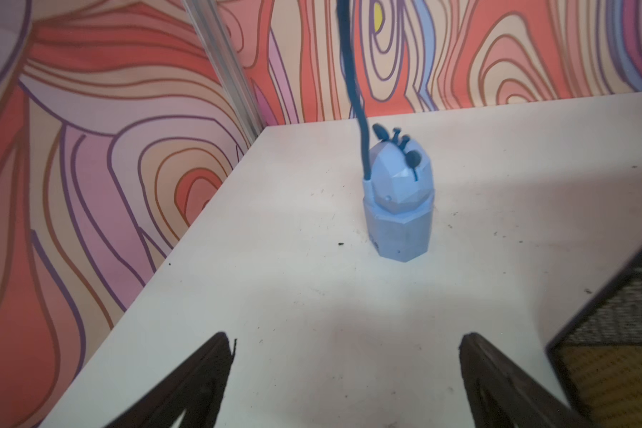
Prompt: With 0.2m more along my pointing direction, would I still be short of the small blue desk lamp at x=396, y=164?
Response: nope

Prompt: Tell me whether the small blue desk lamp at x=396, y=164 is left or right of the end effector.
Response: right

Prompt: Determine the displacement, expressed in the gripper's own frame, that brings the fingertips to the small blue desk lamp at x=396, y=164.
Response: right: 0.037m, then up: 0.040m, then forward: 0.100m

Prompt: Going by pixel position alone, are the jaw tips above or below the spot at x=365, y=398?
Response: above

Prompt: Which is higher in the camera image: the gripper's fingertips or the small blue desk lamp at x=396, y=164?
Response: the small blue desk lamp at x=396, y=164

